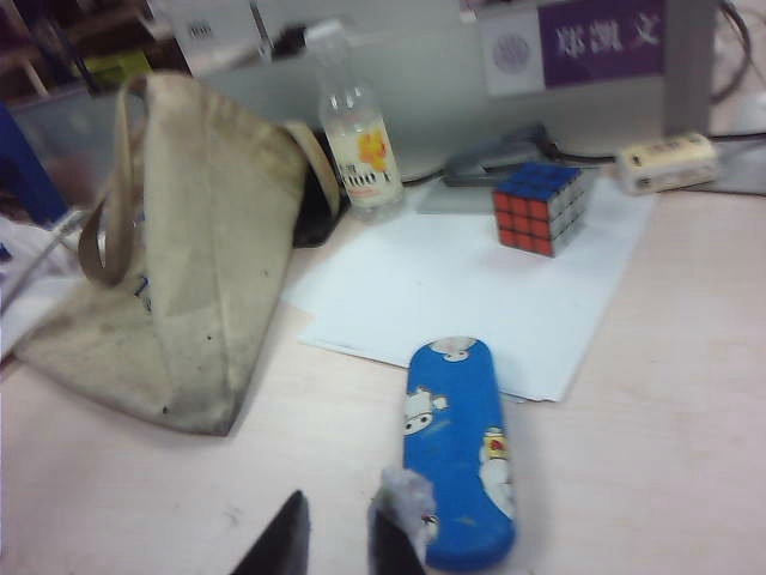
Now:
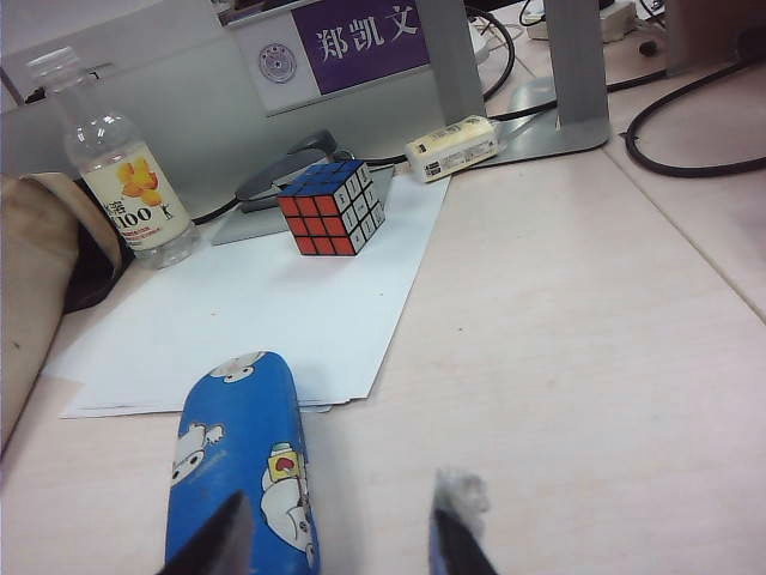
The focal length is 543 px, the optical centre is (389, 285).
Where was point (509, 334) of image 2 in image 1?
[700, 380]
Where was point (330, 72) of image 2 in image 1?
[560, 69]
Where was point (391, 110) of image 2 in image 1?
[612, 112]
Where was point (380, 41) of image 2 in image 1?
[618, 47]
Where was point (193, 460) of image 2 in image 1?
[423, 419]
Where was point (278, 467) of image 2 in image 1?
[492, 447]
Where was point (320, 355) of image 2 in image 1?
[516, 349]
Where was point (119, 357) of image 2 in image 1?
[340, 301]
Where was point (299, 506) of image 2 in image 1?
[508, 483]
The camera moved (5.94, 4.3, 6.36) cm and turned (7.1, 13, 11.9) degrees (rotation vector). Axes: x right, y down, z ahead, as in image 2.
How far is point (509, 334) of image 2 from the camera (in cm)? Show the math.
In image 1: (700, 380)
Lens distortion: small
Corrected for the turn = (700, 380) rotated by (-7.1, -13, -11.9) degrees = (576, 388)
Shift in x = 576 - 509 = 67 px
Pixels from centre = 576 - 389 = 187 px
Depth = (focal length · move right - pixels from centre · move ahead) / shift = (543 · 5.94 - 187 · 6.36) / 67 = (3225.42 - 1189.32) / 67 = 2036.1 / 67 = 30.4 cm
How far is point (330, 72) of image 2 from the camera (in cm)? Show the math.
In image 1: (560, 69)
Lens distortion: small
Corrected for the turn = (560, 69) rotated by (-7.1, -13, -11.9) degrees = (391, 134)
Shift in y = 134 - 72 = 62 px
Pixels from centre = 134 - 285 = -151 px
Depth = (focal length · move down - pixels from centre · move ahead) / shift = (543 · 4.3 - (-151) · 6.36) / 62 = (2334.9 - (-960.36)) / 62 = 3295.26 / 62 = 53.1 cm
